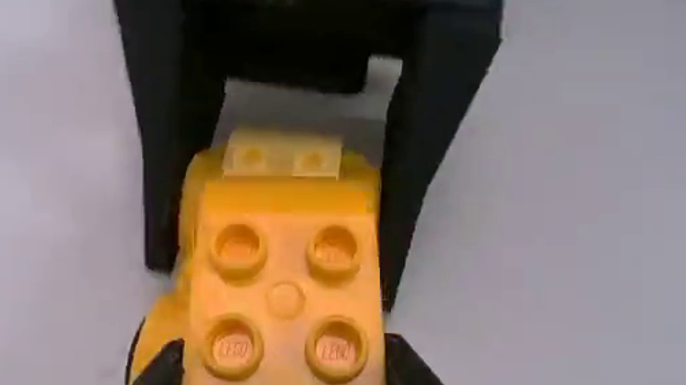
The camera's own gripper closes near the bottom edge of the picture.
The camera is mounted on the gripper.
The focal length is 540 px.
Input: Is the gripper lined up with the four-stud yellow roof block near [286, 299] to within 30 millimeters? Write 1 for yes and 0 for no.
Output: 1
